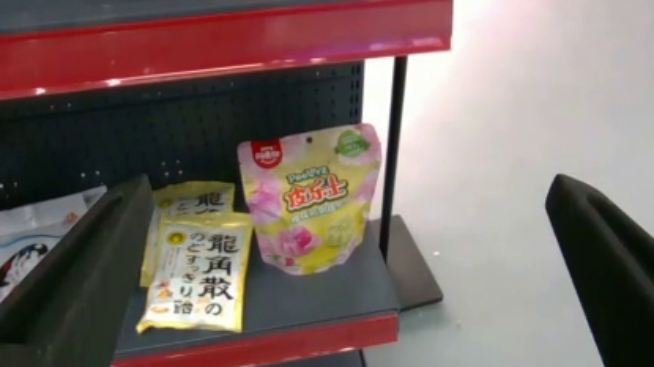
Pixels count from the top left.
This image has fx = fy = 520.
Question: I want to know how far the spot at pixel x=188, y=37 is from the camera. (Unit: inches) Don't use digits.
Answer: Fourteen inches.

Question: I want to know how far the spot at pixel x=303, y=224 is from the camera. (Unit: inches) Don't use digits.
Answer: Twenty-six inches.

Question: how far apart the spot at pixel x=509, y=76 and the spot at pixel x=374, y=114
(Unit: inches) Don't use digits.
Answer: Twenty-two inches.

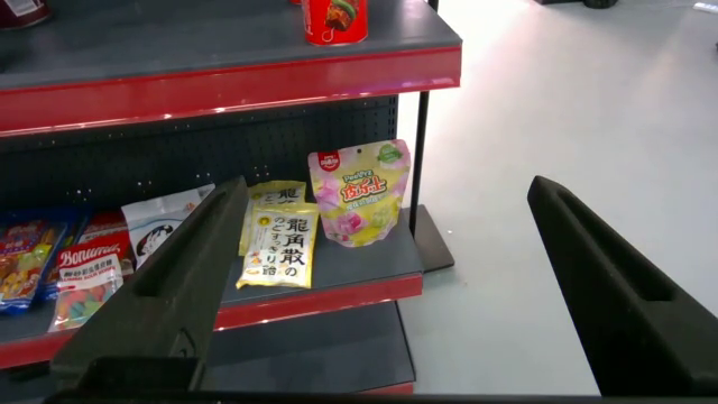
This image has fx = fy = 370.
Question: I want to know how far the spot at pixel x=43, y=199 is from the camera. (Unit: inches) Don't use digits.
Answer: Thirty inches.

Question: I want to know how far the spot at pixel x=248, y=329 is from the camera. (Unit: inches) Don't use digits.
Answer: Forty inches.

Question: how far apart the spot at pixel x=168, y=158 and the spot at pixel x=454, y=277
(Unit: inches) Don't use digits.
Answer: Thirty-seven inches.

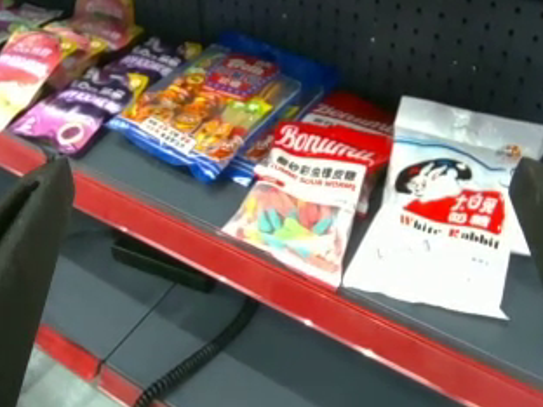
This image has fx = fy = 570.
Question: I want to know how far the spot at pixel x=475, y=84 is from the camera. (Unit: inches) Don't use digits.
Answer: Twenty-six inches.

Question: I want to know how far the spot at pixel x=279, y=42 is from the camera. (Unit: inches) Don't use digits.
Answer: Thirty inches.

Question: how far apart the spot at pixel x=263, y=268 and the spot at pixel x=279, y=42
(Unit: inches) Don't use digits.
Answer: Fourteen inches.

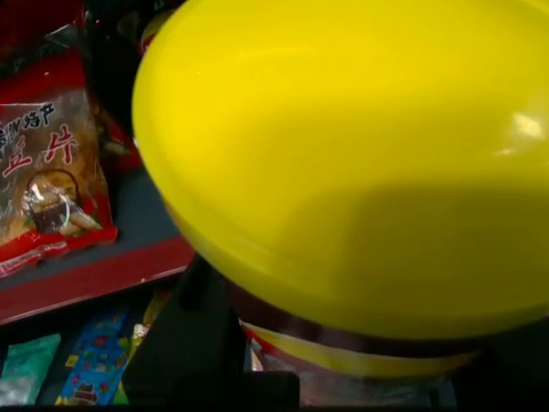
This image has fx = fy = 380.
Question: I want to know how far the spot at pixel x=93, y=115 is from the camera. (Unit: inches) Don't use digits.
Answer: Twenty inches.

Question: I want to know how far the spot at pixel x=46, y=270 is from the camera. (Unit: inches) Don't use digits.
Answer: Eighteen inches.

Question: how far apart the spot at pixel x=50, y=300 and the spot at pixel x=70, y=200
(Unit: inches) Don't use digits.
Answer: Five inches.

